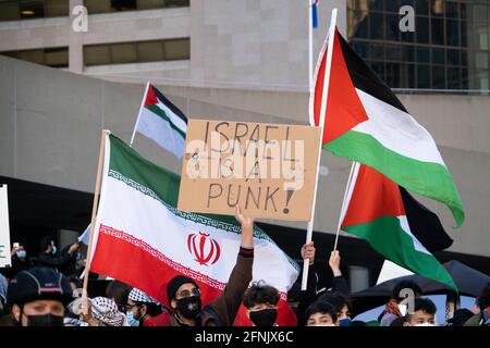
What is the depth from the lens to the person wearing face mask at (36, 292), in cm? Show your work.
Opposite edges: (7, 297), (73, 297)
Actual span across the view ≈ 30.8 cm
Span in the image = 73 - 7 = 66 px
Focal length ≈ 1730 px
Depth = focal length · actual span / span in the image = 1730 · 30.8 / 66 = 807.3 cm
